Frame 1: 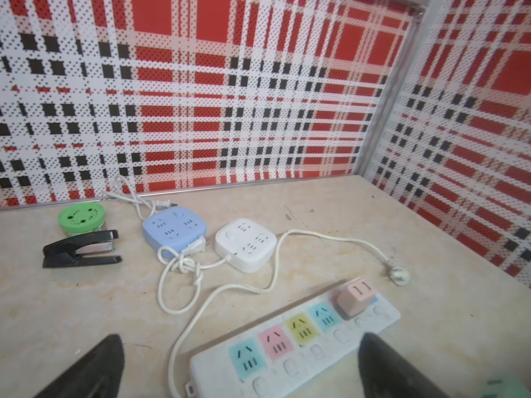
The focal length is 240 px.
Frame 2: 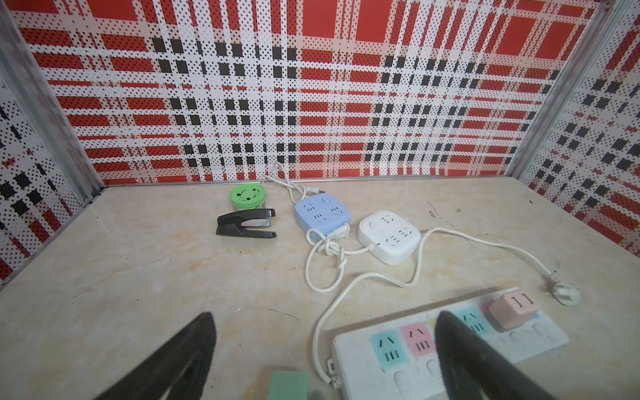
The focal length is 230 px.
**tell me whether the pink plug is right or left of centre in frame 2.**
right

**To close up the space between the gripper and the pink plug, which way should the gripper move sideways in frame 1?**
right

